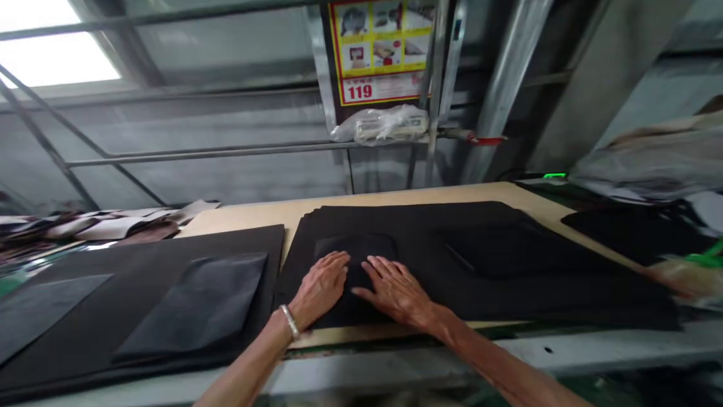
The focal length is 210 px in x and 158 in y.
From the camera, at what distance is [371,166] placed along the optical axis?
1.673m

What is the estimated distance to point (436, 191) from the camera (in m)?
0.791

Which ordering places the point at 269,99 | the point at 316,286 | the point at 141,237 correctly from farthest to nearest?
the point at 269,99, the point at 141,237, the point at 316,286

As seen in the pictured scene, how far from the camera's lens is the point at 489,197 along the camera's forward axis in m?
0.736

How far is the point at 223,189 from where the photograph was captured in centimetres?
165.9

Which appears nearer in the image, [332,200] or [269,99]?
[332,200]

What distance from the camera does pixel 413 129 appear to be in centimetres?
80.3

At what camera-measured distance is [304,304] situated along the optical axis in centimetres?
27.2

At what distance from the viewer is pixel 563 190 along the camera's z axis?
0.810 metres

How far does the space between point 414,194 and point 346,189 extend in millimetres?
1008

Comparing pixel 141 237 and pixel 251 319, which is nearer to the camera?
pixel 251 319

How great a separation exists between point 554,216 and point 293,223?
0.729 metres

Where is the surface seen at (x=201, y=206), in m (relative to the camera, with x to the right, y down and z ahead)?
(-0.659, 0.015, 0.786)

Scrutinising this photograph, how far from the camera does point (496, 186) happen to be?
852 millimetres

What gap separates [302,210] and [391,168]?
4.038 feet

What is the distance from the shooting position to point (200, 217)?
67.8cm

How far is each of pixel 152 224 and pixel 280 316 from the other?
72.7 centimetres

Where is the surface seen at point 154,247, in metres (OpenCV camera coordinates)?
(-0.587, 0.167, 0.526)

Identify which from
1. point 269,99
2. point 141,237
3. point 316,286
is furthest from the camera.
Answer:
point 269,99

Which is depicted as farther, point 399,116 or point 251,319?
point 399,116

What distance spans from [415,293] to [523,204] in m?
0.583

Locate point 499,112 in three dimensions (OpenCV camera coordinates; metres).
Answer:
(0.585, -0.516, 0.948)

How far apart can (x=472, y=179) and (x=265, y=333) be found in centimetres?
119.6
